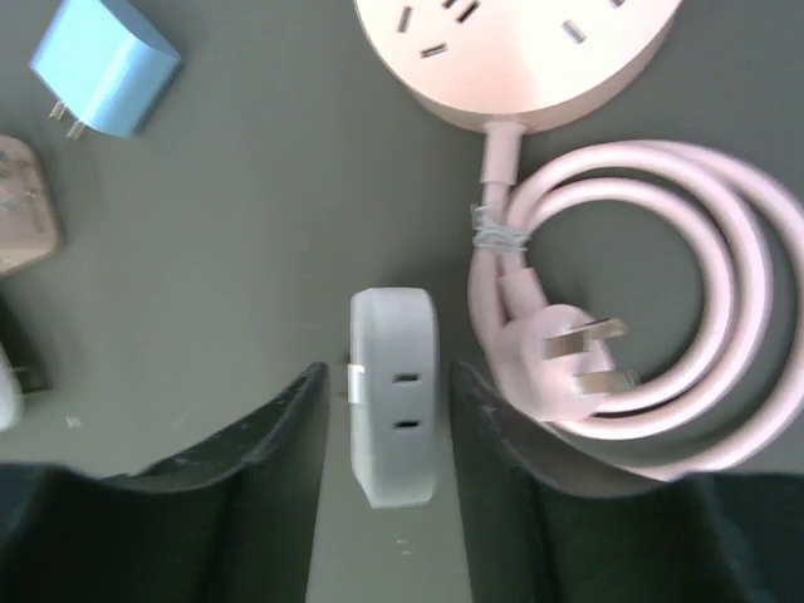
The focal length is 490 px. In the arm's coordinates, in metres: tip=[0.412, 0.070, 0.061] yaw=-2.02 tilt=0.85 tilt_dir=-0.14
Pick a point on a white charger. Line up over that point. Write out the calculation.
White charger: at (392, 397)
Where the gripper would land: (389, 372)
Offset right in the image ≈ 0.003 m
Offset up in the image ≈ -0.006 m
Image right, in the arm's axes = (cos(yaw), sin(yaw)) = (cos(-2.02), sin(-2.02)) = (-0.434, -0.901)
Image up, in the arm's axes = (-sin(yaw), cos(yaw)) = (0.901, -0.434)
Move = offset right * image right + offset up * image up = 0.003 * (-0.434, -0.901) + (-0.006) * (0.901, -0.434) = (-0.007, 0.000) m
New position = tip + move = (0.412, 0.070) + (-0.007, 0.000) = (0.405, 0.070) m
Distance to move = sqrt((-0.007)^2 + 0.000^2) = 0.007 m
Lined up already (within 0.02 m)? 0.007 < 0.02, so yes
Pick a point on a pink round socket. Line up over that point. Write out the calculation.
Pink round socket: at (516, 49)
Where the gripper would land: (389, 372)
Offset right in the image ≈ 0.034 m
Offset up in the image ≈ 0.096 m
Image right, in the arm's axes = (cos(yaw), sin(yaw)) = (cos(-2.02), sin(-2.02)) = (-0.434, -0.901)
Image up, in the arm's axes = (-sin(yaw), cos(yaw)) = (0.901, -0.434)
Move = offset right * image right + offset up * image up = 0.034 * (-0.434, -0.901) + 0.096 * (0.901, -0.434) = (0.072, -0.072) m
New position = tip + move = (0.412, 0.070) + (0.072, -0.072) = (0.484, -0.002) m
Distance to move = sqrt(0.072^2 + (-0.072)^2) = 0.102 m
Lined up already (within 0.02 m)? 0.102 >= 0.02, so no
